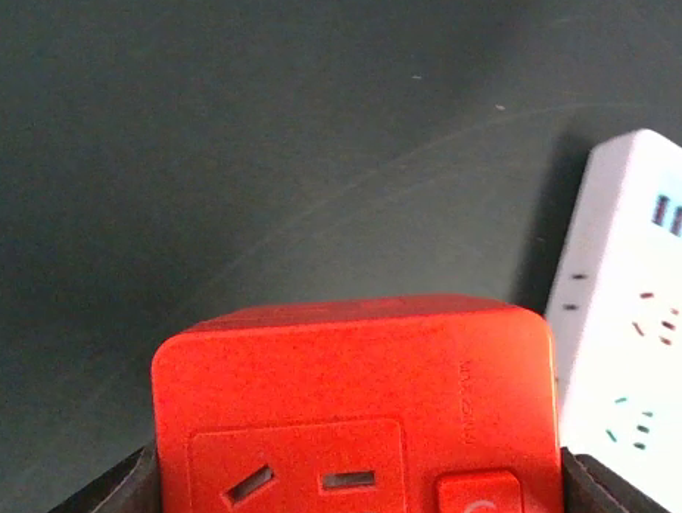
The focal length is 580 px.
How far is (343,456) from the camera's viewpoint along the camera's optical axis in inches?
3.21

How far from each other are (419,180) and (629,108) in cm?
11.7

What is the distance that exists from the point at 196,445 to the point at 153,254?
0.118 meters

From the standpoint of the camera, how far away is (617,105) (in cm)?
26.1

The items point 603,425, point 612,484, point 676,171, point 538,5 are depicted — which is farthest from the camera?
point 538,5

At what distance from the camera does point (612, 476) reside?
0.266 ft

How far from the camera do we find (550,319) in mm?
229

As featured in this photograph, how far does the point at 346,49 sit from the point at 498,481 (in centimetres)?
17.8

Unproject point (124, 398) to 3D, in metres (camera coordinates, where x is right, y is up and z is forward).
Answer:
(-0.068, -0.045, 0.182)

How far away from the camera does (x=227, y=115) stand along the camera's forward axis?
0.202m

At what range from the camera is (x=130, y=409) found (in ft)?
0.597

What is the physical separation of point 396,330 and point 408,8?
0.184 metres

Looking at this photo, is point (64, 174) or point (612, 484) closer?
point (612, 484)

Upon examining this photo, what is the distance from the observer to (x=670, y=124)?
0.270 metres

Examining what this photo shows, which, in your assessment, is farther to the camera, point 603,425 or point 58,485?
point 603,425

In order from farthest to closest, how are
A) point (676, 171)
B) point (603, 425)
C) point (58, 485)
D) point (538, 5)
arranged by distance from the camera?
1. point (538, 5)
2. point (676, 171)
3. point (603, 425)
4. point (58, 485)

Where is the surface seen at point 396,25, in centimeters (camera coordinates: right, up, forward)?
(2.2, 8.9, 22.8)

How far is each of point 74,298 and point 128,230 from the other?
2.7 centimetres

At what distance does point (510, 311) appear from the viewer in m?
0.083

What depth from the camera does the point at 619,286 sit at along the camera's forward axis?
213 mm

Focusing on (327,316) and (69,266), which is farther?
(69,266)

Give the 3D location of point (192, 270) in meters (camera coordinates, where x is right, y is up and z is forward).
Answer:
(-0.049, -0.005, 0.193)

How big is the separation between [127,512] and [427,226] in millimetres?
165
